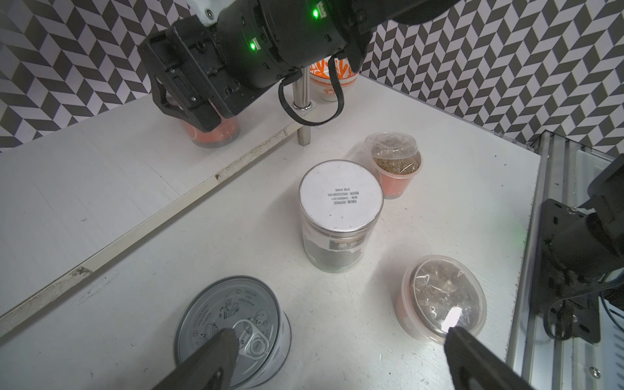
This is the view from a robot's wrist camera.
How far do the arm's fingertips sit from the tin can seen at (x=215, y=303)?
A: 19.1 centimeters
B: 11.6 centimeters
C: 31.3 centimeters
B
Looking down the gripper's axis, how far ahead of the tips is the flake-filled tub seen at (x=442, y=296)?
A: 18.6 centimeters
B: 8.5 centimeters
B
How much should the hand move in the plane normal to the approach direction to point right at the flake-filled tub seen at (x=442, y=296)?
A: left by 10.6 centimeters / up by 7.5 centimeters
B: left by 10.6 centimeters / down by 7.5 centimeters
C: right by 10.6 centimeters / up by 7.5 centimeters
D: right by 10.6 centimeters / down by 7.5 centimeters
D
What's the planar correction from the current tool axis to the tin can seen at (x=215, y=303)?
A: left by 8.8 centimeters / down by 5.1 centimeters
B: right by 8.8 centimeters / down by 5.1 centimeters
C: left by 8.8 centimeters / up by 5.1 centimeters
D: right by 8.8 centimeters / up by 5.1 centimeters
A
